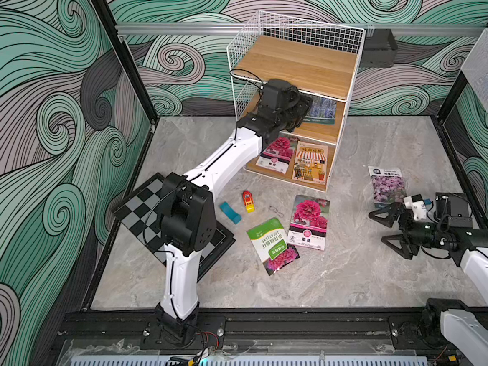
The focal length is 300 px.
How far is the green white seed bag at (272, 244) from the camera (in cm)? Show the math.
Physical size ≈ 14.5 cm
Edges: (262, 223), (283, 266)
Size in the image = sqrt((283 - 262)^2 + (266 - 223)^2) = 48 px
Distance from the camera = focal length * physical size / size in the image = 300 * 14.5 / 48 = 90.6 cm
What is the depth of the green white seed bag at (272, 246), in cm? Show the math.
Physical size ≈ 10.5 cm
Edges: (256, 254), (288, 237)
Size in the image = sqrt((288 - 256)^2 + (254 - 237)^2) = 36 px
Distance from the camera = focal length * physical size / size in the image = 300 * 10.5 / 36 = 87.5 cm
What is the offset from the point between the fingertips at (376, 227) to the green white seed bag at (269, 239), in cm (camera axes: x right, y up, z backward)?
-28.7, -6.4, -10.1
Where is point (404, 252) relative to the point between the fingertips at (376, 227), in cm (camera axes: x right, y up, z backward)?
5.1, -4.5, 5.8
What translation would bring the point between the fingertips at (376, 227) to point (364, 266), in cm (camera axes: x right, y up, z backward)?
-1.7, -12.7, -5.6
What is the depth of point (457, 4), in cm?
93.5
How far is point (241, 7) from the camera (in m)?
0.948
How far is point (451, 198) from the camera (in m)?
0.646
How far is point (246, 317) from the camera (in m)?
0.783
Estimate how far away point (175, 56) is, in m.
1.078
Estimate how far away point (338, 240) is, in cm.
90.9
